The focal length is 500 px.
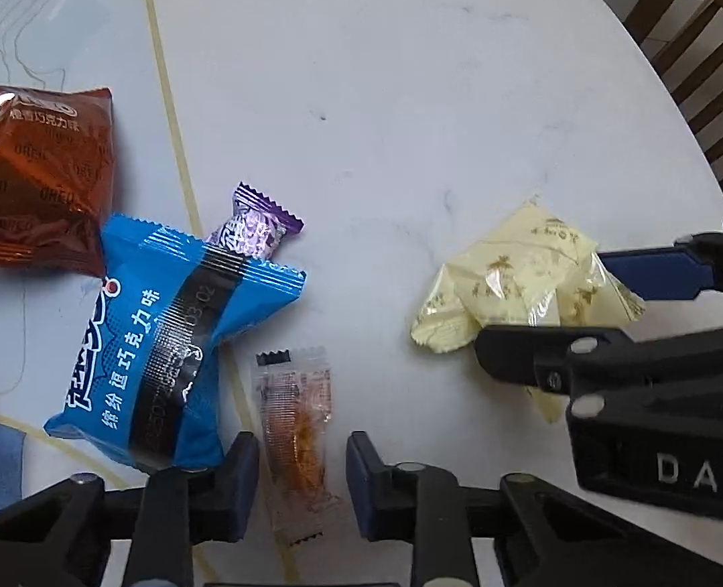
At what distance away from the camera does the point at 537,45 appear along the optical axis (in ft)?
0.858

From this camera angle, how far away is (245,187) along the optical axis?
0.181 metres

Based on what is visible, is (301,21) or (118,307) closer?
(118,307)

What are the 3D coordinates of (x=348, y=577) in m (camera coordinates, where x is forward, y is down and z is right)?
(0.156, 0.099, -0.002)

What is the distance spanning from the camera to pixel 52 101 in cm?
15.0

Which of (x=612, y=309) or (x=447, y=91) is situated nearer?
(x=612, y=309)

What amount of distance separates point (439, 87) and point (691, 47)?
0.656 meters

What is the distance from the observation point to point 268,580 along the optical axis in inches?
5.92

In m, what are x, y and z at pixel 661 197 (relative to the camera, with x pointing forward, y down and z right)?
(0.243, -0.056, 0.170)

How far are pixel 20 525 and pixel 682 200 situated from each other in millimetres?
322

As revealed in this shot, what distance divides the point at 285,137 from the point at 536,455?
0.167 m

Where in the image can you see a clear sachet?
(294, 433)

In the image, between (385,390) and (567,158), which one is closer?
(385,390)

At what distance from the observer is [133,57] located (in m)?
0.207

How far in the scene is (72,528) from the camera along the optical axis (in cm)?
6.6

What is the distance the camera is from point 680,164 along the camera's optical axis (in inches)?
10.14

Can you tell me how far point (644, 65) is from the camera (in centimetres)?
28.5

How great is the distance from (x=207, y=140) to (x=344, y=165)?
5.9 cm
